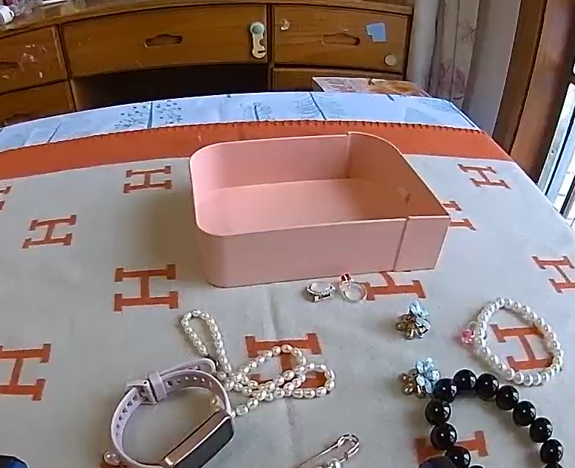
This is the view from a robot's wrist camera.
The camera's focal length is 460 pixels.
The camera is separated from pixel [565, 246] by 38.7 centimeters.
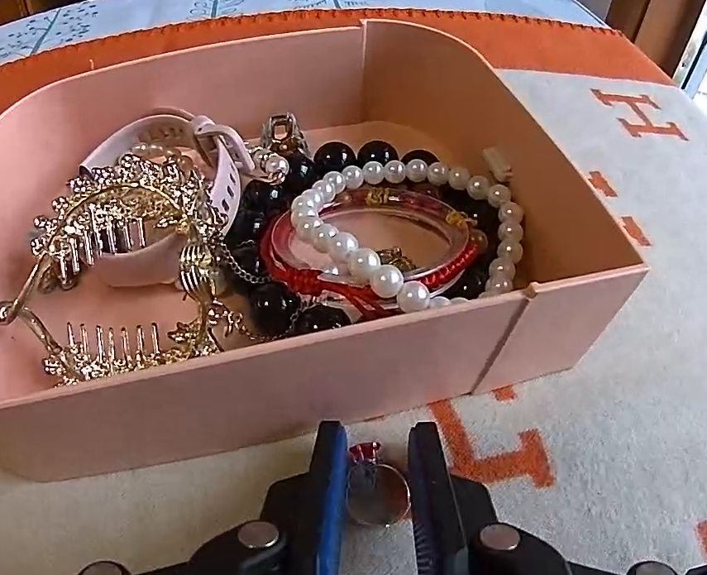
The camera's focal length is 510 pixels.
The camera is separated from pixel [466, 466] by 12.5 centimeters.
